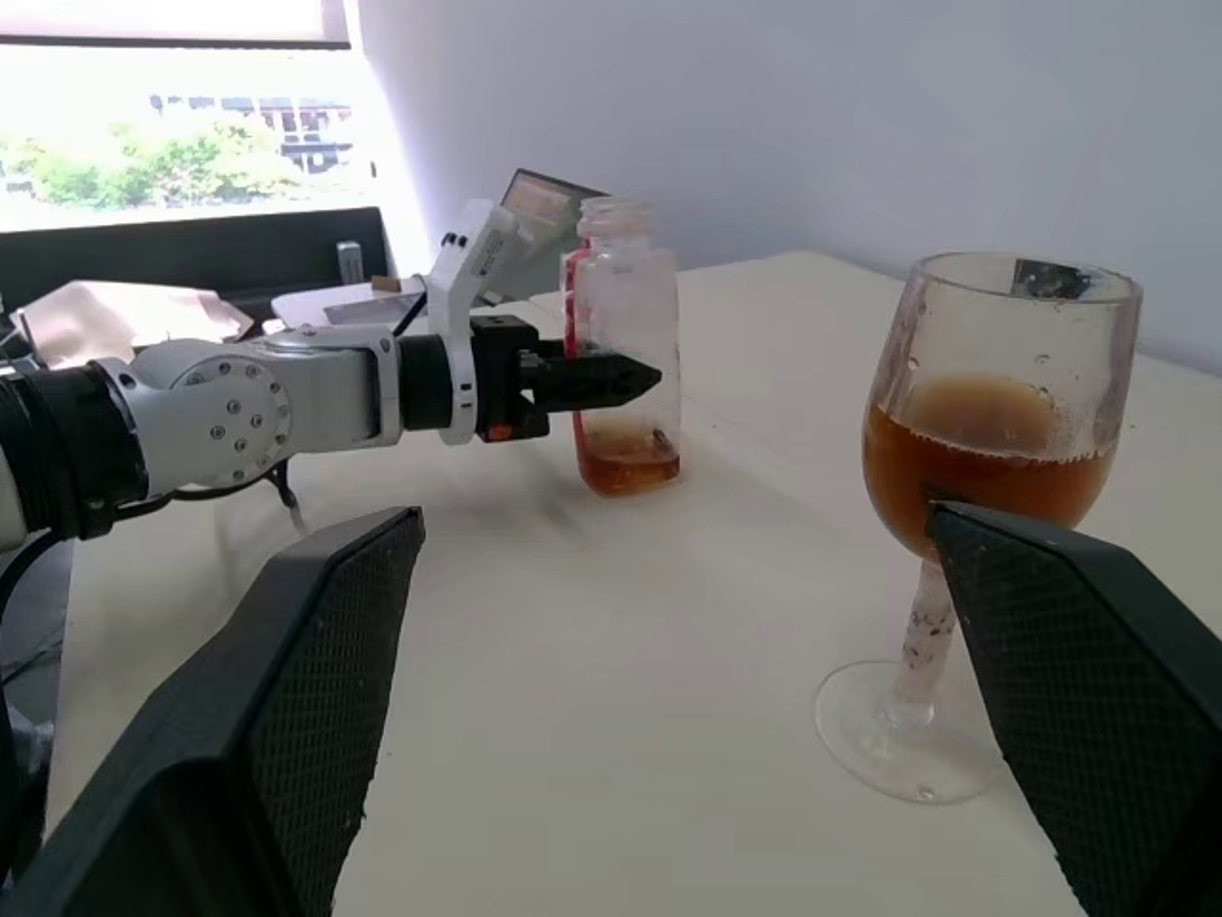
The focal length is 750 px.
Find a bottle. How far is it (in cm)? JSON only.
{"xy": [625, 285], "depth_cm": 37.4}
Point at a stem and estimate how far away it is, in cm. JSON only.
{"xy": [930, 621], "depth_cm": 25.6}
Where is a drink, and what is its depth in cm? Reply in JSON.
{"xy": [625, 459], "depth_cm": 41.2}
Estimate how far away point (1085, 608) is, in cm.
7.1
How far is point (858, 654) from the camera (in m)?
0.310
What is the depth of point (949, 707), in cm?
28.5
